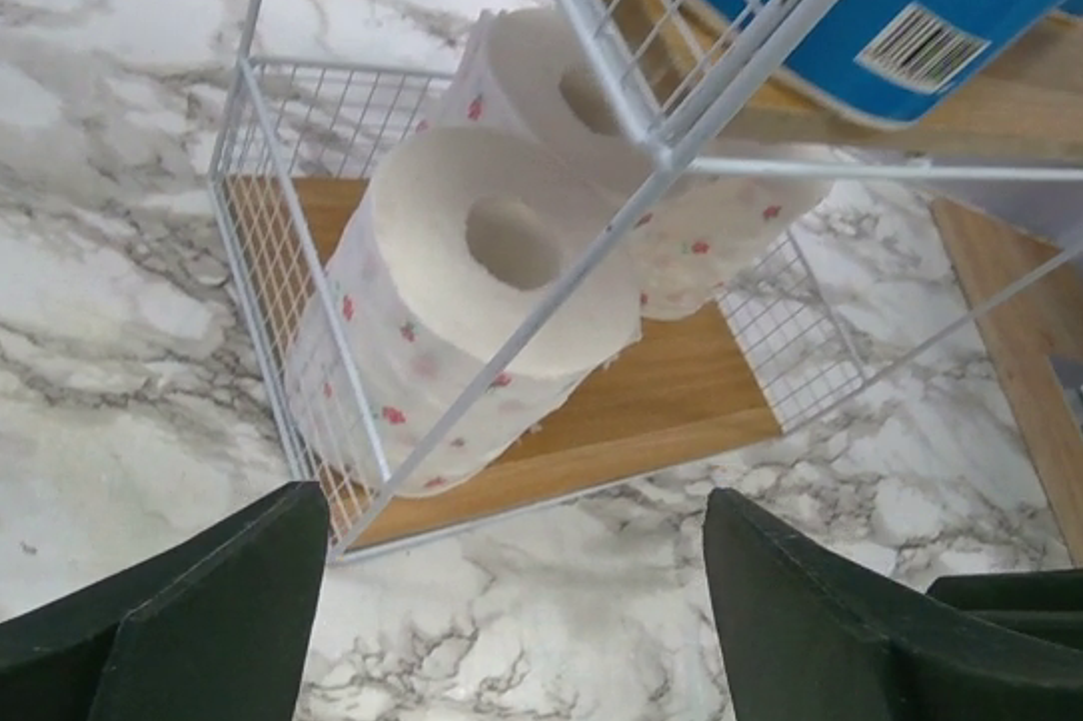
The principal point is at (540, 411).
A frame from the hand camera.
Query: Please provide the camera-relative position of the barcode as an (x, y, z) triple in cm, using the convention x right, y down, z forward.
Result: [7.4, -7.0, 15.0]
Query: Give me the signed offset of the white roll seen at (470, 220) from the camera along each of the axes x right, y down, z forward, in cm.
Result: [-2.5, -6.8, 28.1]
